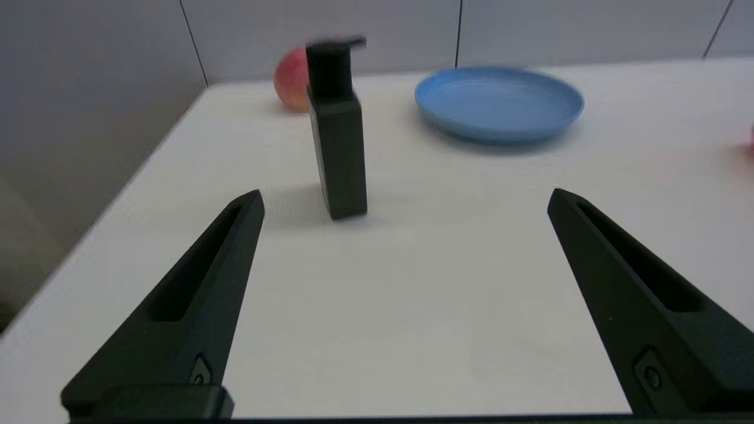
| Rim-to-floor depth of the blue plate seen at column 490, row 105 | 2.1 cm |
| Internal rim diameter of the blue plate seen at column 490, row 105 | 18.6 cm |
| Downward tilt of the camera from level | 39° |
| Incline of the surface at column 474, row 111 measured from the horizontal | 1° |
